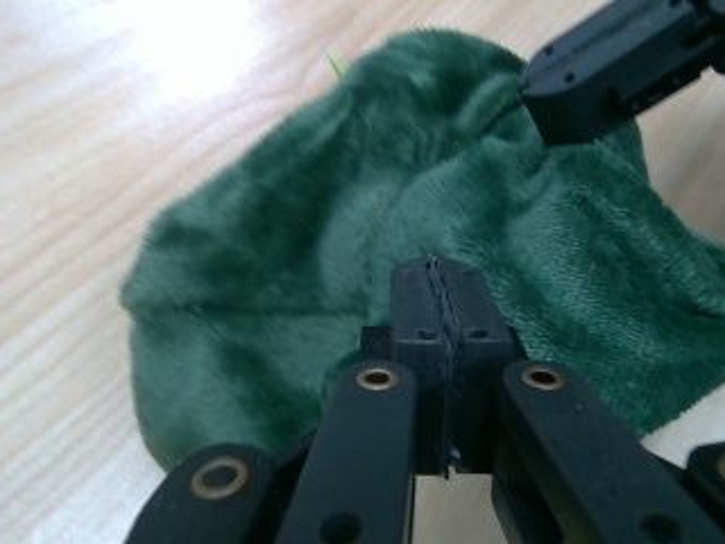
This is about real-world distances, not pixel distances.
- straight-line distance point (32, 64) to point (211, 298): 176 millimeters
- point (422, 420) observed depth: 80 millimeters
- point (273, 422) observed depth: 107 millimeters
- additional distance point (211, 298) beyond point (685, 366): 24 millimeters
- more remote of point (28, 291) and point (32, 64): point (32, 64)
- sensor-to-point (714, 402) distance: 174 millimeters
